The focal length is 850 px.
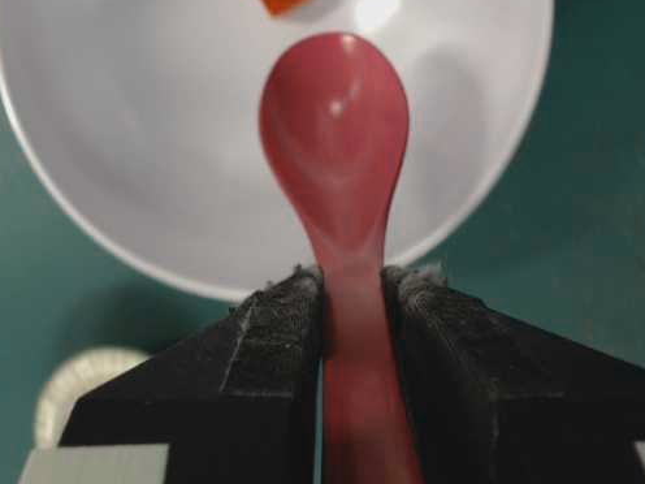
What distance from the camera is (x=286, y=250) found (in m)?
0.24

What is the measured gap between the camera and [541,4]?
21.4cm

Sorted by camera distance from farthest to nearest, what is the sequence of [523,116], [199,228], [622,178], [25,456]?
[25,456] > [622,178] > [199,228] > [523,116]

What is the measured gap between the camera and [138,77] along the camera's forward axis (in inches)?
10.62

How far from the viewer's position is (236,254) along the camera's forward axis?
24.0cm

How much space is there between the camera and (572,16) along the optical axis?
0.28m

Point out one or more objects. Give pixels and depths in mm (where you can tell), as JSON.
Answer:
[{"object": "spoon", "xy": [340, 145]}, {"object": "bowl", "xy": [121, 158], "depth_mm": 255}]

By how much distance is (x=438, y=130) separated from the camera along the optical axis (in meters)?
0.24

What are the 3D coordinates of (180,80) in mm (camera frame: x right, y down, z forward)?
(-46, -53, 275)

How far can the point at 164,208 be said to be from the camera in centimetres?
25.0

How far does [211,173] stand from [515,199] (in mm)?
102

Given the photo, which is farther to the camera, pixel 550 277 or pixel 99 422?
pixel 550 277

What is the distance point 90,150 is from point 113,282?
0.236ft

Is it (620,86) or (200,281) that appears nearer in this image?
(200,281)

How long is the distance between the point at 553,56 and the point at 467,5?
0.161ft

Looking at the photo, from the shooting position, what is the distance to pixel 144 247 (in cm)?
23.6

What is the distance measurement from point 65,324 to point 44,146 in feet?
0.31

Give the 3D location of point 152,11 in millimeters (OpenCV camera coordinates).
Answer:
(-55, -75, 272)
